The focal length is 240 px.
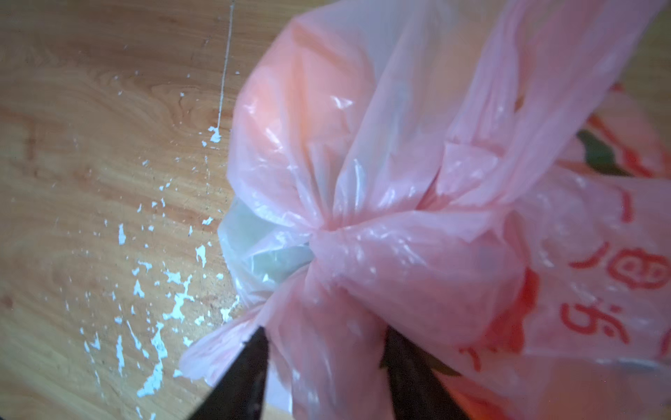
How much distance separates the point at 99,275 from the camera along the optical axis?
24.8cm

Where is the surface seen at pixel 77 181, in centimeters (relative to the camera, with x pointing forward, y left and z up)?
(26.1, 27.8, 2.3)

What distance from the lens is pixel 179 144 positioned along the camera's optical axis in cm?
23.6

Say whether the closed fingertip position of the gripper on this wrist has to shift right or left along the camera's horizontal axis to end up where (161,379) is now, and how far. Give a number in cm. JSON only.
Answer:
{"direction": "left", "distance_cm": 15.9}

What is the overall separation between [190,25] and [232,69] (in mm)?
69

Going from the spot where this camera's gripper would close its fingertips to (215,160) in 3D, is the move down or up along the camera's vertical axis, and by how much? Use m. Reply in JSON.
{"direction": "up", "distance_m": 0.088}

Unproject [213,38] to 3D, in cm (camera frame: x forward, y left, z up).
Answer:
(23.4, 11.4, 15.3)

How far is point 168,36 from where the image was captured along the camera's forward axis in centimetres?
24.5

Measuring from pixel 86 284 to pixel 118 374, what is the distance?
9.5 cm

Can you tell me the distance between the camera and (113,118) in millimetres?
254

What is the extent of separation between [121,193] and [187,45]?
0.524 ft

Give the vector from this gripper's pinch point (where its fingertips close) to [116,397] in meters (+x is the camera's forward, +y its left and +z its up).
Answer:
(0.142, 0.211, -0.133)

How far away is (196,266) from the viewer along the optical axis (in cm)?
22.5

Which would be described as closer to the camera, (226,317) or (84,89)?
(226,317)

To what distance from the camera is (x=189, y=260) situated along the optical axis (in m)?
0.227

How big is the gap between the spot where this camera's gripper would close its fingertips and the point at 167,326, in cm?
21.4

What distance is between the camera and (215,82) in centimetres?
23.1

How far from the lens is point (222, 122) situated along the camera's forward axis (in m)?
0.227

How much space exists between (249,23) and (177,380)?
326 millimetres

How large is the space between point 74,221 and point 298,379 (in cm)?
32.6

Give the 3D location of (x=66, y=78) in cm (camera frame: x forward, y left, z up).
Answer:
(27.1, 30.2, 13.5)

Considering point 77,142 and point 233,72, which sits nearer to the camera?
point 233,72

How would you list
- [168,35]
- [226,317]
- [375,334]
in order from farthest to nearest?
[168,35] > [226,317] > [375,334]

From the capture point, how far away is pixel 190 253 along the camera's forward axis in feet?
0.746

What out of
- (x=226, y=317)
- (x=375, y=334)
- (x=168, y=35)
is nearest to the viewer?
(x=375, y=334)

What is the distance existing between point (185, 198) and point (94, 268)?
13.0 centimetres

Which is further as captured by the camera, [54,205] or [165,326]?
[54,205]
